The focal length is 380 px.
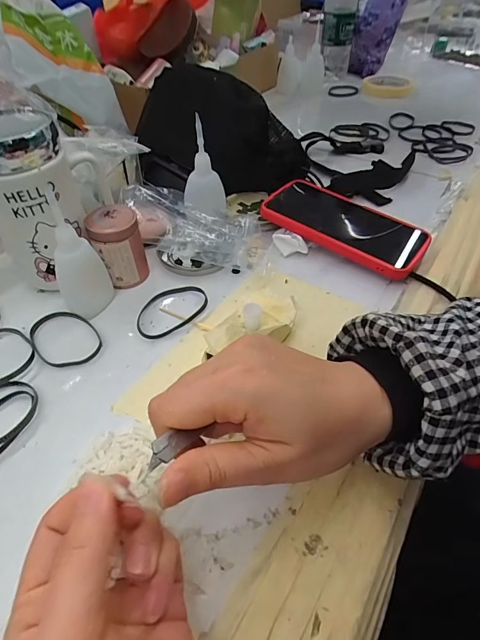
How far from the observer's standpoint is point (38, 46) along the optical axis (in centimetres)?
41.9

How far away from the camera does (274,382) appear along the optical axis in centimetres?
17.8

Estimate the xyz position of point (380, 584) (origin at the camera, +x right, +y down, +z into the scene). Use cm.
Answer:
(7.5, 14.1, 20.3)

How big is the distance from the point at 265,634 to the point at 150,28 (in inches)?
30.37

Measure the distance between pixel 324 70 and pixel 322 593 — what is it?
3.143ft

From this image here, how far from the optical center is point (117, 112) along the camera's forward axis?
48.6 centimetres

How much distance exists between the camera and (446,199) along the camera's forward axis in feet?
1.538

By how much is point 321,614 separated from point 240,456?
0.320ft

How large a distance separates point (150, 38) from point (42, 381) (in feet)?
2.002

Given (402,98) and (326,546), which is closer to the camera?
(326,546)

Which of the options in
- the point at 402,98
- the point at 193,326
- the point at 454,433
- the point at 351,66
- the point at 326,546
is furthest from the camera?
the point at 351,66

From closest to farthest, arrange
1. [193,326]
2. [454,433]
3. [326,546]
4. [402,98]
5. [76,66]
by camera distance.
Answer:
[454,433] → [326,546] → [193,326] → [76,66] → [402,98]

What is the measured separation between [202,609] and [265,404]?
11.5cm

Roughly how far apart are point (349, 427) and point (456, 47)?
124.6 centimetres

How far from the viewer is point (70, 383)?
28.8cm

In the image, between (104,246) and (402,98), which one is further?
(402,98)

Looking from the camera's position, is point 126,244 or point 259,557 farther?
point 126,244

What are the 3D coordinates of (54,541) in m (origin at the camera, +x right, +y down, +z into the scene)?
(-0.078, 0.094, 0.160)

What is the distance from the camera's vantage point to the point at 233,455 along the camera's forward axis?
0.172 meters

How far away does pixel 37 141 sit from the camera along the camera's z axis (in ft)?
0.953

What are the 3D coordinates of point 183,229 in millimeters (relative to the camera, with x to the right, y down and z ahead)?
(-57, -92, 383)

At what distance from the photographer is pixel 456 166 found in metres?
0.531

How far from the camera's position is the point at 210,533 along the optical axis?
218 millimetres
